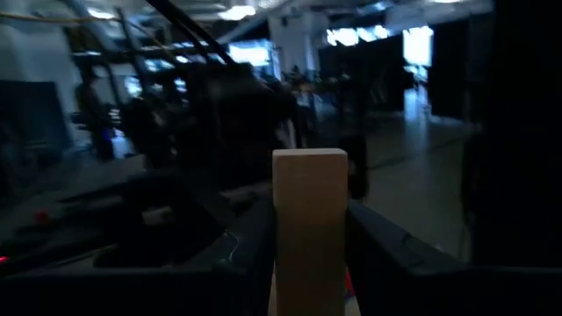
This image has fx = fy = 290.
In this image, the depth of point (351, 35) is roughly 448.1 cm.
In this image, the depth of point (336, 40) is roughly 455.5 cm.
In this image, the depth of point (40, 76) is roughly 401.3 cm.
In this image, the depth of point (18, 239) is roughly 78.6 cm.
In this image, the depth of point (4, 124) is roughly 362.7 cm.
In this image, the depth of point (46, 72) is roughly 405.6 cm.
